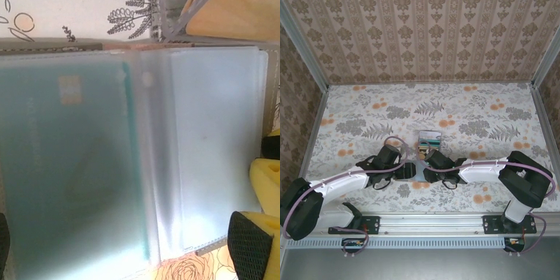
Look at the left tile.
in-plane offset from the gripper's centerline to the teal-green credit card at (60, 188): 22 mm left / 3 mm up
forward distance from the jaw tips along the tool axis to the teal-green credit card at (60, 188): 16 mm
